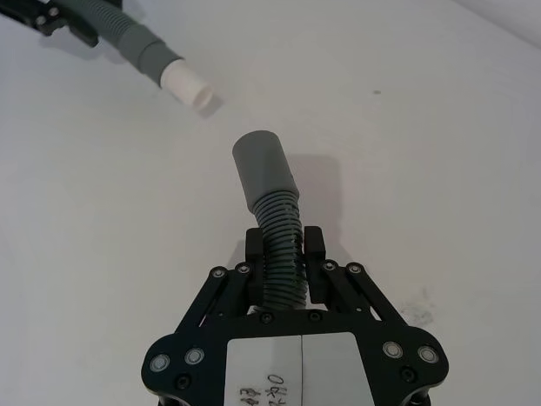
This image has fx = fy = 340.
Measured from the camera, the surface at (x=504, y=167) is 8.6 inches away.
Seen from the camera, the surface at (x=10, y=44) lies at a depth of 11.4 inches.
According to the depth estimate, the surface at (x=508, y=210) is 8.1 inches from the camera.
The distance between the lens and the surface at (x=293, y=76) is 10.3 inches.
